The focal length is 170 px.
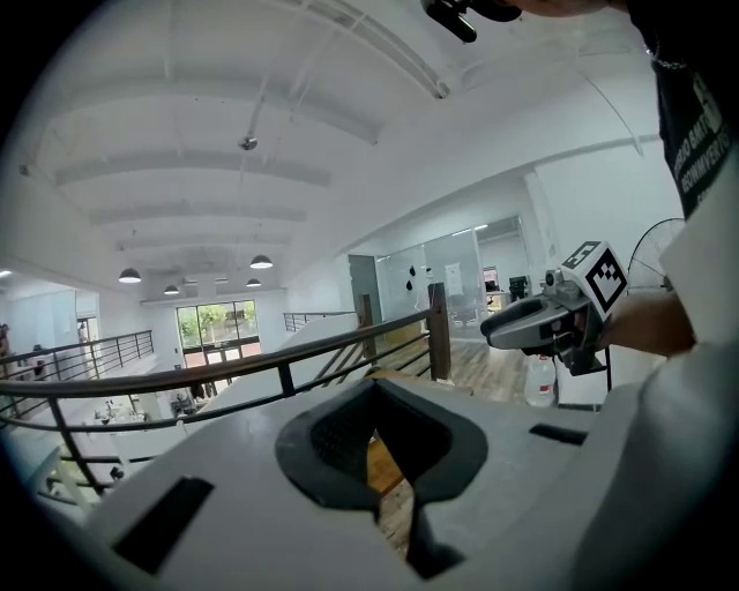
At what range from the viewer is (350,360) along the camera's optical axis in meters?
2.834

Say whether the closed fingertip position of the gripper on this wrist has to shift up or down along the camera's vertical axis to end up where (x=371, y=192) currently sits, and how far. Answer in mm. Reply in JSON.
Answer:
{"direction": "up", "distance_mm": 1679}

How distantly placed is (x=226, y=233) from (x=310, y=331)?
432.5 cm

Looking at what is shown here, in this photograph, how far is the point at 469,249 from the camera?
11.342ft

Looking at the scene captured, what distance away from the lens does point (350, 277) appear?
431.6 centimetres

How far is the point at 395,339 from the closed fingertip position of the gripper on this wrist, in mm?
4702

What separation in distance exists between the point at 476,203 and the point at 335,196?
113.68 inches

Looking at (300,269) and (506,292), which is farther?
(506,292)

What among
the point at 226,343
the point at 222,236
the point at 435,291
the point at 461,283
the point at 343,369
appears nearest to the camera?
the point at 343,369

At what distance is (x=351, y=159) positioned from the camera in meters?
2.825

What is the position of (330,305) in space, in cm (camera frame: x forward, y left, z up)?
(427.1, 102.7, -28.2)

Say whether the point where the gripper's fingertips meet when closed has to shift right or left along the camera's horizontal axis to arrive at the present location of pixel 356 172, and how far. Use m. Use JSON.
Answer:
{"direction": "left", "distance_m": 0.293}

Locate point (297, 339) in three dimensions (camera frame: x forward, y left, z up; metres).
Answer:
(2.348, 1.071, -0.661)

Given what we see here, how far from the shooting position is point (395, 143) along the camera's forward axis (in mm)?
2065

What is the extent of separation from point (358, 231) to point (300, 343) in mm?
2014

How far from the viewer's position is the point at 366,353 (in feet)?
9.991

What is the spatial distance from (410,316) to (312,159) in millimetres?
3363

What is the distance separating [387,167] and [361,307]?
2301mm

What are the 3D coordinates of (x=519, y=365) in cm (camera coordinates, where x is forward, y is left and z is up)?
(205.0, -220.1, -107.2)

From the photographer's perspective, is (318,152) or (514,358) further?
(318,152)

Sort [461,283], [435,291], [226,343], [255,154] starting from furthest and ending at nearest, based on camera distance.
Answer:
1. [226,343]
2. [461,283]
3. [255,154]
4. [435,291]

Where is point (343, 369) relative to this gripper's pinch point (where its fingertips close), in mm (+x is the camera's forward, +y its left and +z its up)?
(970, 194, -445)

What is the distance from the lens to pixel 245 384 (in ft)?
5.764

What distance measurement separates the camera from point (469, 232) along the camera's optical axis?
3.406m

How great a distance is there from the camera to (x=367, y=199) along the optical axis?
2.620 meters

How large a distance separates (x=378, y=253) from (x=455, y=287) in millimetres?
2397

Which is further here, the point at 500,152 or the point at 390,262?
the point at 390,262
